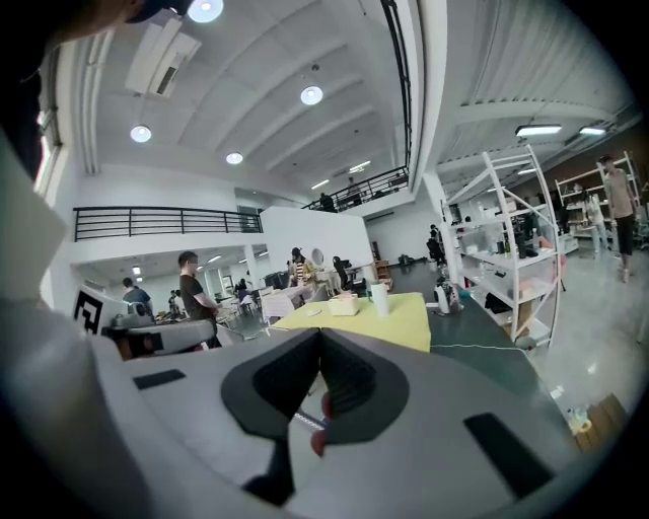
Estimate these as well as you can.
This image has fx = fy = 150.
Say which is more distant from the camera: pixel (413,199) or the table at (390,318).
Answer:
pixel (413,199)
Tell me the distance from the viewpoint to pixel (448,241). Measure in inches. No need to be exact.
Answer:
about 99 inches
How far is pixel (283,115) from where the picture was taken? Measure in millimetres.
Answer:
about 4201 millimetres
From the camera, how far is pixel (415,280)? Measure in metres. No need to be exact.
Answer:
about 3.74 metres
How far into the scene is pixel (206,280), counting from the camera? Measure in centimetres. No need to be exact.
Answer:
about 784 centimetres
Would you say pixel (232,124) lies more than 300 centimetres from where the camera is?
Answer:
yes
